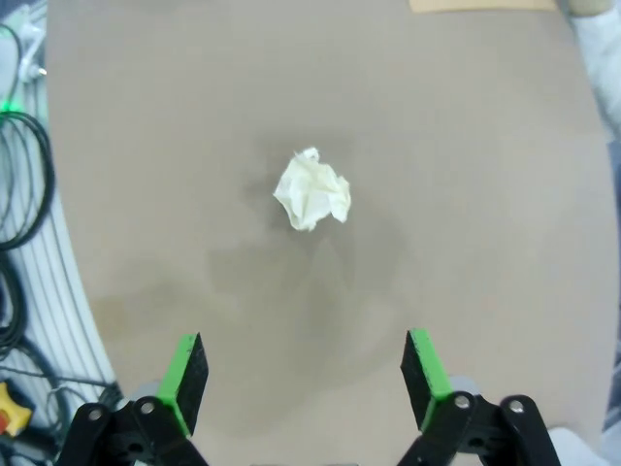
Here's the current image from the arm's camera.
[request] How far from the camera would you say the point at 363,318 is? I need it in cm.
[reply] The depth is 30.7 cm.
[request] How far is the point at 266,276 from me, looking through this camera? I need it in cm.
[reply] It's roughly 29.8 cm from the lens.
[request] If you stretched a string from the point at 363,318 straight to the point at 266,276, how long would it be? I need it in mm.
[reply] Straight line: 94 mm.
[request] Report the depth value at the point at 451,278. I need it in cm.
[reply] The depth is 30.6 cm.
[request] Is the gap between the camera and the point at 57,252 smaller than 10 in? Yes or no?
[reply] no
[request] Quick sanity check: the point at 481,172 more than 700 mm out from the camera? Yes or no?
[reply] no
